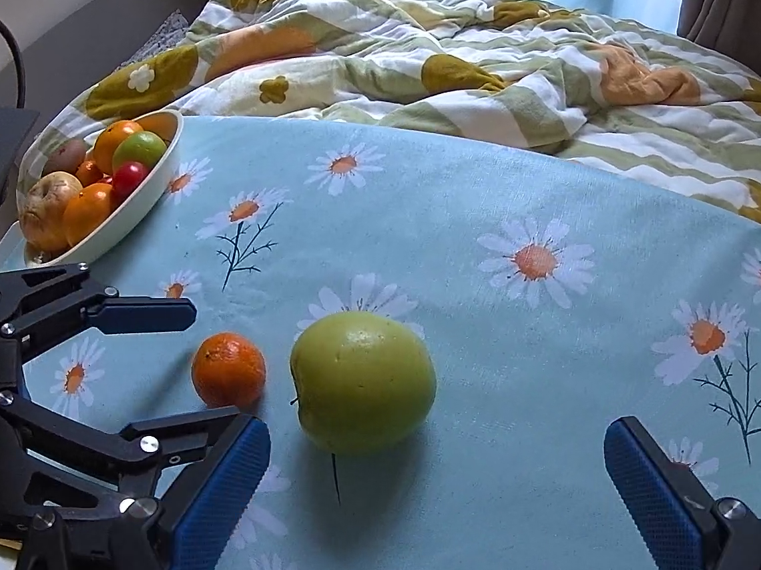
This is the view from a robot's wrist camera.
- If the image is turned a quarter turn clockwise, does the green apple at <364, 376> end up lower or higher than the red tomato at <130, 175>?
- Lower
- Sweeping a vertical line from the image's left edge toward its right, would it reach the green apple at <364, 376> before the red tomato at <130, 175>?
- No
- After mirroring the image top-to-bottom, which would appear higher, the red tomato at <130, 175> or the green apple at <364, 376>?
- The green apple
